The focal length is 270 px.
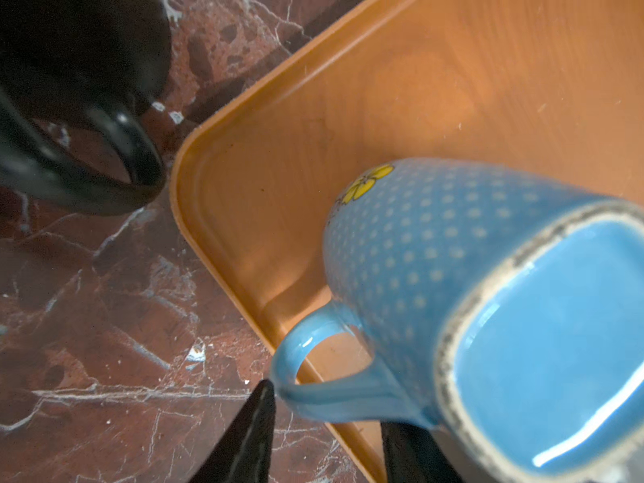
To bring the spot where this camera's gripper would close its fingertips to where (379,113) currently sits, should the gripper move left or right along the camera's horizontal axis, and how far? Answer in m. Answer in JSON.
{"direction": "right", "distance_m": 0.029}

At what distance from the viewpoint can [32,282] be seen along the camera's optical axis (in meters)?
0.15

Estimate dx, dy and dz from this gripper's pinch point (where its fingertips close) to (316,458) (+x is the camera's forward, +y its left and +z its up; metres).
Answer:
(0.081, 0.004, -0.080)

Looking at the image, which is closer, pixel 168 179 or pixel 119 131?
pixel 119 131

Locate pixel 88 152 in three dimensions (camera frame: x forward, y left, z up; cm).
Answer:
(13.8, 11.6, 4.2)

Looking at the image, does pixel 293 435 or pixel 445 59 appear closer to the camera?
pixel 445 59

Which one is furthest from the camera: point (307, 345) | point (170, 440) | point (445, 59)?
point (170, 440)

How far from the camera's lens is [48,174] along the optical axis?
73mm

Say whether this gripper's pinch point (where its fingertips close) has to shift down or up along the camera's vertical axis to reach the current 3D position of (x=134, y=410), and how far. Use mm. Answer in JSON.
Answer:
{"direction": "down", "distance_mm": 43}

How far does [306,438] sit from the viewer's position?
6.78 inches

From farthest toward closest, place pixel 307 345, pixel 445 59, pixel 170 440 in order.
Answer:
pixel 170 440 → pixel 445 59 → pixel 307 345

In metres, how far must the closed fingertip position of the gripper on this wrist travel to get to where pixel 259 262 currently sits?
0.08

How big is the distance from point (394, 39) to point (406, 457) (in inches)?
6.25

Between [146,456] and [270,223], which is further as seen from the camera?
[146,456]

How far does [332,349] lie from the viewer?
6.26 inches

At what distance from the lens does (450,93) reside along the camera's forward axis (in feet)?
0.46

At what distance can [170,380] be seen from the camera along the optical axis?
16.0 centimetres

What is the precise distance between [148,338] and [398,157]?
0.549 ft

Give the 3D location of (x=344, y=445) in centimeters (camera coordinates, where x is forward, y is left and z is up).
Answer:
(15.8, -1.3, -11.1)

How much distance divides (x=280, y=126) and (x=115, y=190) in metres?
0.08

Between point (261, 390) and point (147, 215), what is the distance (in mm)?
109

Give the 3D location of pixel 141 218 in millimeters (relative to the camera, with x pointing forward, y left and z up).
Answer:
(144, 94, 11)

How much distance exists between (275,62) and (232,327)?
13.4 centimetres

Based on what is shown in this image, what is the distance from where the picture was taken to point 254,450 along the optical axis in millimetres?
71

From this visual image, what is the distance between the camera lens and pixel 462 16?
13.4 cm

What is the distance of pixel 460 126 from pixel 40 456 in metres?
0.30

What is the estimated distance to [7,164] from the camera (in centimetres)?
6.9
